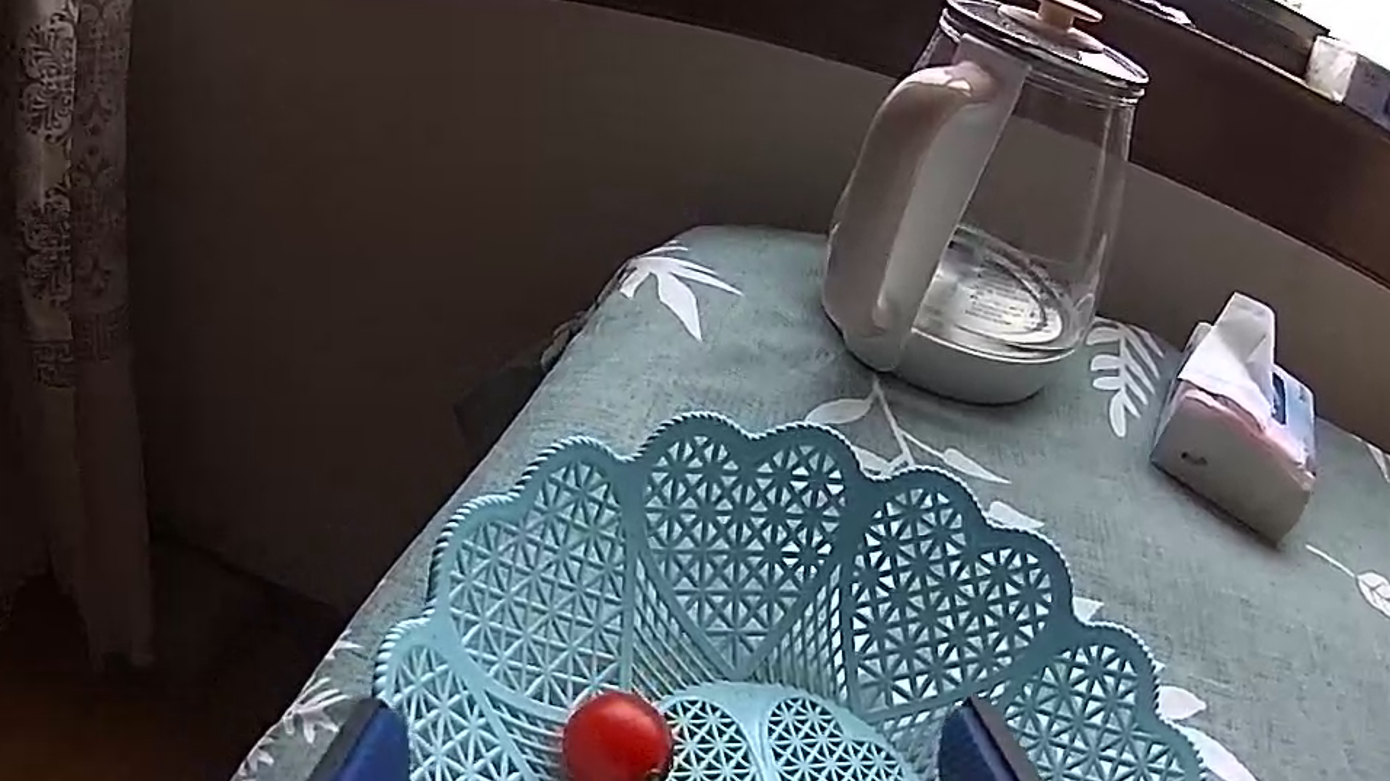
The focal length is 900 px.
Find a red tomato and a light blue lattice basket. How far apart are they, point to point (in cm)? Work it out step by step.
Red tomato: at (615, 746), depth ≈ 21.3 cm
Light blue lattice basket: at (794, 550), depth ≈ 27.7 cm
Gap in the image plane ≈ 6.8 cm
Depth gap = 27.7 − 21.3 = 6.4 cm
Straight-line distance = √(gap in the image plane² + depth gap²) = √(6.8² + 6.4²) = 9.3 cm
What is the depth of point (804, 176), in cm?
63.9
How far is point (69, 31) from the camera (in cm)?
56.7
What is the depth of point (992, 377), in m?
0.436
